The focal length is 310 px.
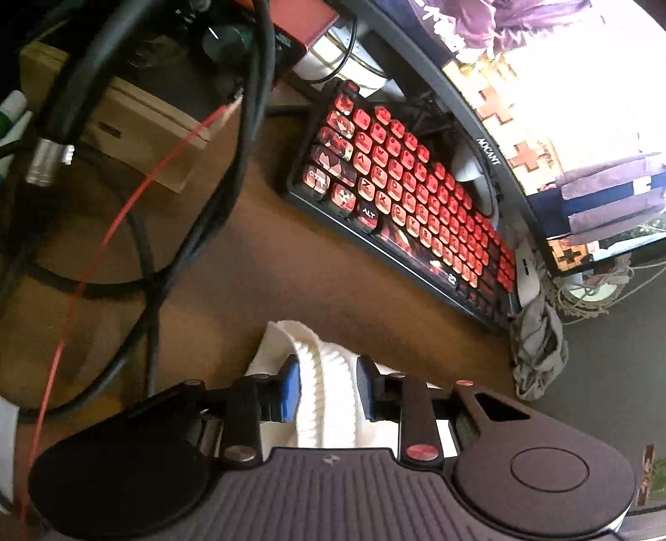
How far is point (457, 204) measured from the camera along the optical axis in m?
0.295

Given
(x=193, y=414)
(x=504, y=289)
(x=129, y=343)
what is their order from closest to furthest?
(x=193, y=414) → (x=129, y=343) → (x=504, y=289)

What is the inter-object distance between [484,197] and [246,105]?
0.391 metres

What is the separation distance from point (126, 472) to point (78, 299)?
105 mm

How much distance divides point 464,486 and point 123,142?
0.185m

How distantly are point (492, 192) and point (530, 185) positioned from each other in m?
0.104

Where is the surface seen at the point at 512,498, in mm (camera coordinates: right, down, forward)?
(34, 39, 41)

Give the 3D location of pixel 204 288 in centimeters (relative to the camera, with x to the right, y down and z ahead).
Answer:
(-6.9, -0.1, 15.7)

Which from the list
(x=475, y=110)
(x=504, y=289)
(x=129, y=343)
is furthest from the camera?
(x=504, y=289)

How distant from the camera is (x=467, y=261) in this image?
30.7 centimetres

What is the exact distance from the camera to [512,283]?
0.391m

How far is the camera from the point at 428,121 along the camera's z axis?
0.311 meters

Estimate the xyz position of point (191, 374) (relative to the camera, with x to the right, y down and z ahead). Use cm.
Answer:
(-7.2, 4.3, 14.3)

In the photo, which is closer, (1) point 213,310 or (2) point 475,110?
(1) point 213,310

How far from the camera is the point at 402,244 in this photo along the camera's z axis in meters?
0.238

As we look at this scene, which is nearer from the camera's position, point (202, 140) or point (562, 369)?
point (202, 140)

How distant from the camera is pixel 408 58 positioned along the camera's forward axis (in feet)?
0.661

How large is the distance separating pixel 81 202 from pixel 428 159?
0.921 ft

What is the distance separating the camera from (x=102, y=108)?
97mm

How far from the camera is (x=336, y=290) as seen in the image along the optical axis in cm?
21.8

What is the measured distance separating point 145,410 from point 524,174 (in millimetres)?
380

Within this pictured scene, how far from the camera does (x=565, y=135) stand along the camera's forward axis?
0.723 ft

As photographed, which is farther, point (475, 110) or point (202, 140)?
point (475, 110)
